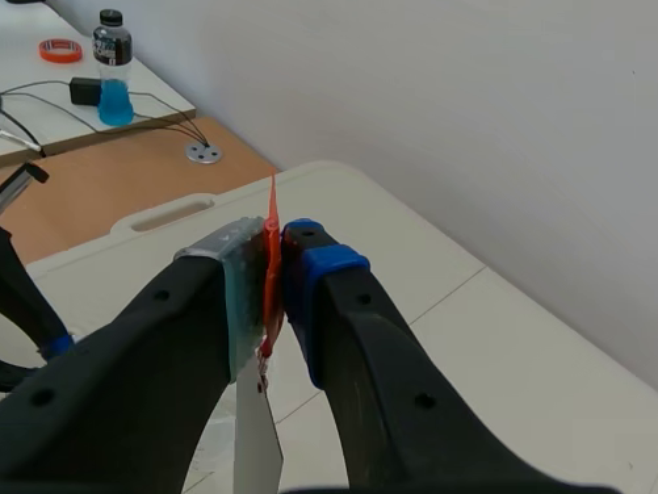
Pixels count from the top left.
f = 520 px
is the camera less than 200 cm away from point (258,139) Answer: yes
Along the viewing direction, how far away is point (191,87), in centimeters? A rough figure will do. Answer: 118
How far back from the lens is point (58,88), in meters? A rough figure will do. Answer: 1.10
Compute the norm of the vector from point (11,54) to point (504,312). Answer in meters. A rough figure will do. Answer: 1.21
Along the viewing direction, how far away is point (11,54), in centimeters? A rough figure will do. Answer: 116
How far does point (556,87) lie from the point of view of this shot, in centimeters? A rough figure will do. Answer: 63
